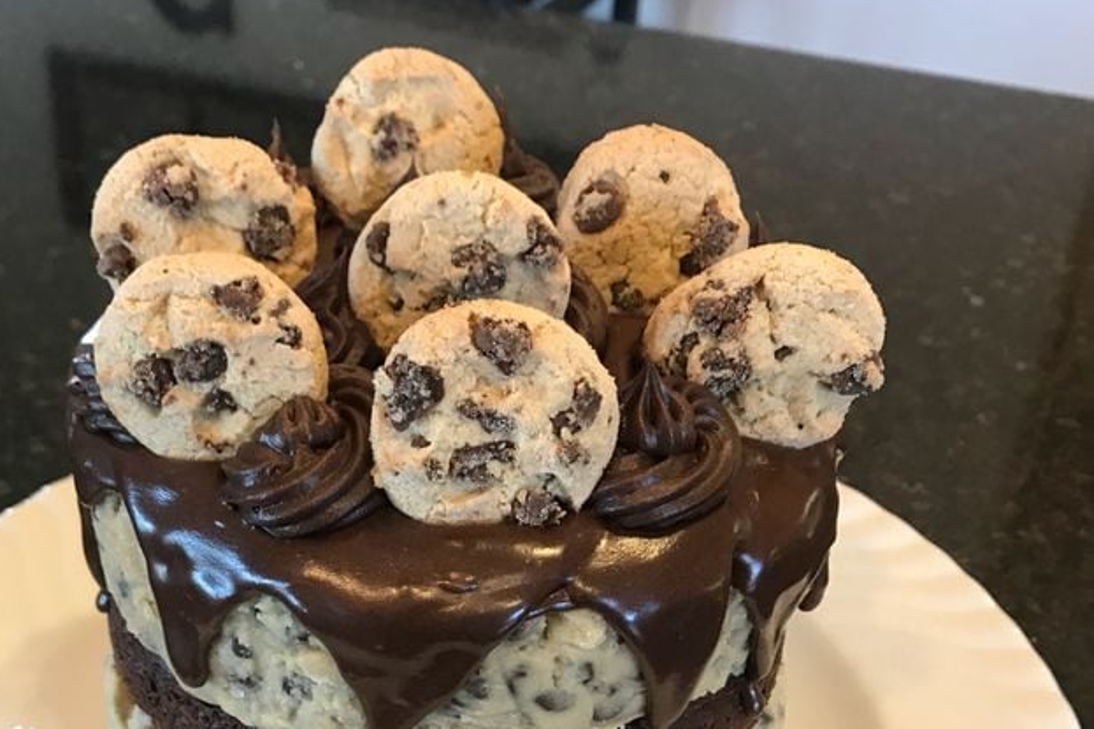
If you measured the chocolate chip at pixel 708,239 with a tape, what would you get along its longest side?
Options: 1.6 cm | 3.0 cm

1.6 cm

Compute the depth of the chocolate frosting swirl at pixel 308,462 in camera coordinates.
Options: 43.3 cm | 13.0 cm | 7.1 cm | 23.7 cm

43.3 cm

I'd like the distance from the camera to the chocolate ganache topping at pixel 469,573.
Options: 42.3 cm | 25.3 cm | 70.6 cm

42.3 cm

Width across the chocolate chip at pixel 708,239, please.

0.9 cm

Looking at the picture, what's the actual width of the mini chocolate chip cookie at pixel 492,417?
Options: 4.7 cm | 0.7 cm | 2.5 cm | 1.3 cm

4.7 cm

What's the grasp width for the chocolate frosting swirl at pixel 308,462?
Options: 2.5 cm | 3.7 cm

3.7 cm

